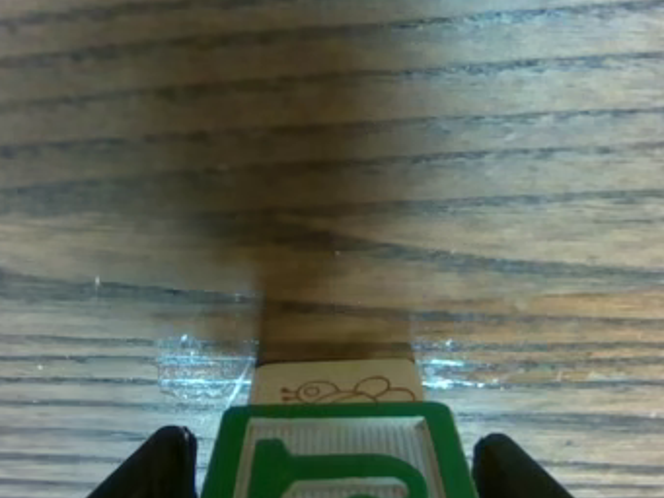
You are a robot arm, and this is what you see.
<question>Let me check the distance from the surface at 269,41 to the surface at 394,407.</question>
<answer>Roughly 58mm.</answer>
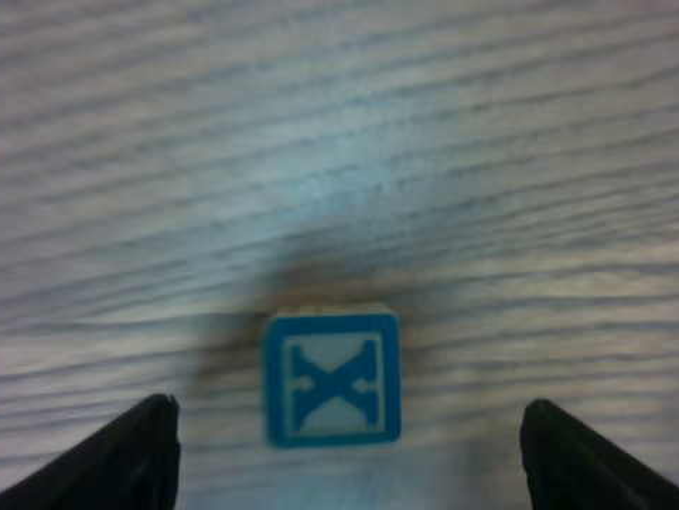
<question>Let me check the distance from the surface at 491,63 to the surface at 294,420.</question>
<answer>Roughly 115mm.</answer>
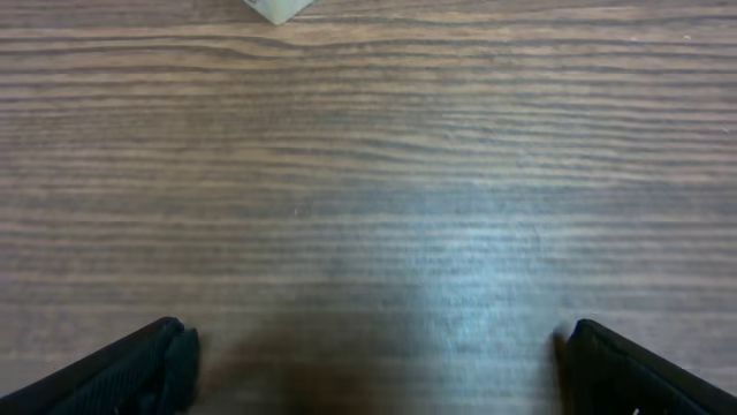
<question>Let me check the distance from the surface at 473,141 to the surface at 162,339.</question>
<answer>Roughly 105mm.</answer>
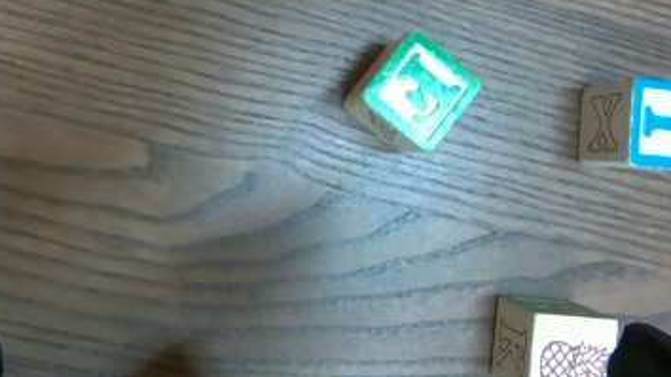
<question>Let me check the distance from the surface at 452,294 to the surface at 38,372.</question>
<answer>Roughly 152mm.</answer>
